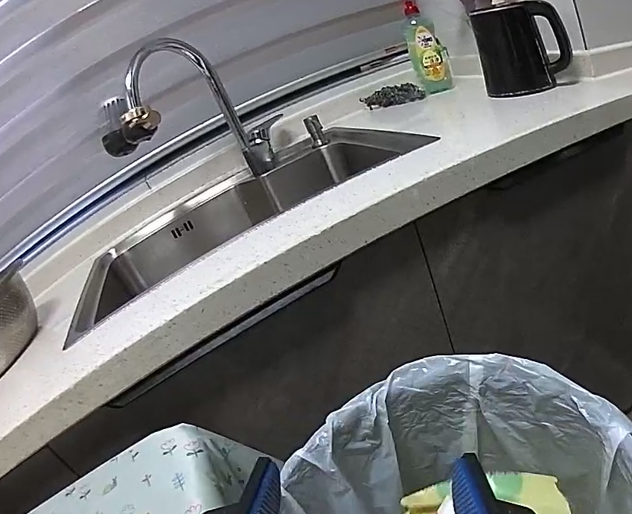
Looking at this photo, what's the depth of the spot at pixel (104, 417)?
45.2 centimetres.
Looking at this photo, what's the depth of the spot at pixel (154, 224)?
91.5 centimetres.
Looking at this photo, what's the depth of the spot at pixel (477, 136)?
56.8 centimetres.
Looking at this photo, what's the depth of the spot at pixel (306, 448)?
29.4 centimetres.
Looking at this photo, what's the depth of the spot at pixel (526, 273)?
60.8 centimetres.
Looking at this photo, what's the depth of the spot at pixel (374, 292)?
53.2 centimetres.
